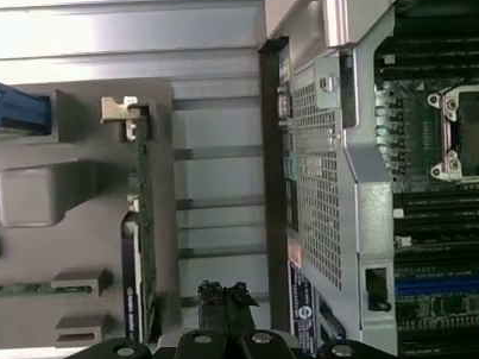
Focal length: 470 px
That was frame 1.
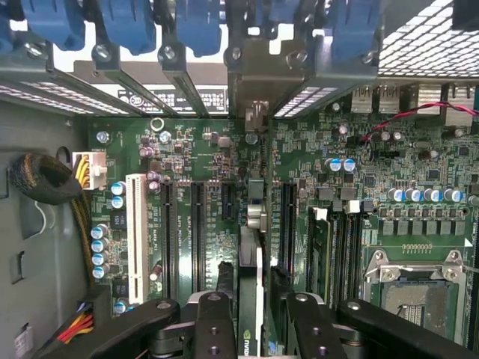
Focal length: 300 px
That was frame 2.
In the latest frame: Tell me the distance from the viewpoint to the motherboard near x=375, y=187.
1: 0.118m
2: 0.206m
2
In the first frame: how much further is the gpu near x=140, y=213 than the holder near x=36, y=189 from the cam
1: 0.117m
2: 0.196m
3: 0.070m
3
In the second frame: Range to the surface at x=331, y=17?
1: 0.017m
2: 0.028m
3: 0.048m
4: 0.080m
4
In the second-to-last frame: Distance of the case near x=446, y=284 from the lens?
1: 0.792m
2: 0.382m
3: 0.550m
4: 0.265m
2
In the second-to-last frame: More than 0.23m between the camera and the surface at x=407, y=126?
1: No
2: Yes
2
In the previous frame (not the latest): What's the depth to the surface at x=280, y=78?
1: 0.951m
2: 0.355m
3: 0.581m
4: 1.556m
2
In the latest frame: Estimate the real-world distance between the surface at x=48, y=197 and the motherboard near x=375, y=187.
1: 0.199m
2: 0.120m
1
